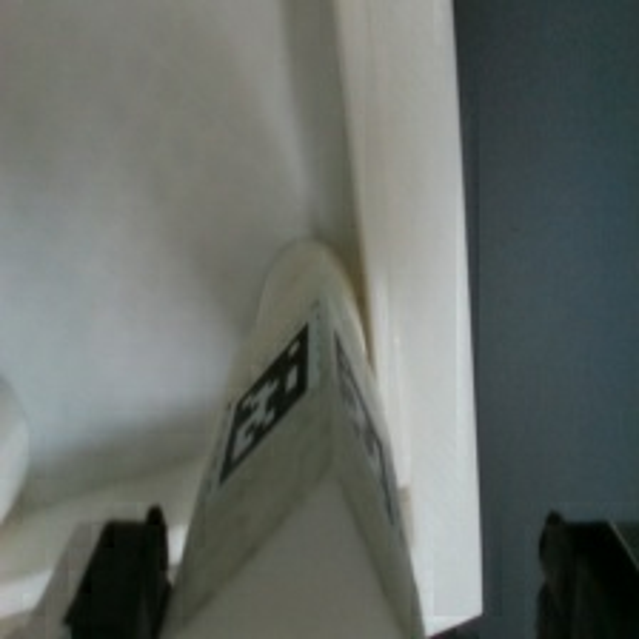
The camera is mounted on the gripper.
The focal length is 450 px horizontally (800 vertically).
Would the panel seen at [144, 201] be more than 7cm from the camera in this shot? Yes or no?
Yes
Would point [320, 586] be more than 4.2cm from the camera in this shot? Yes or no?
Yes
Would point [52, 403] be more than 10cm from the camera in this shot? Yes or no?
Yes
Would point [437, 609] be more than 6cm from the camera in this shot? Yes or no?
Yes
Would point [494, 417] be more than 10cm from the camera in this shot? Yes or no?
Yes
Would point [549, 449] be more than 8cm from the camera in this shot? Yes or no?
Yes
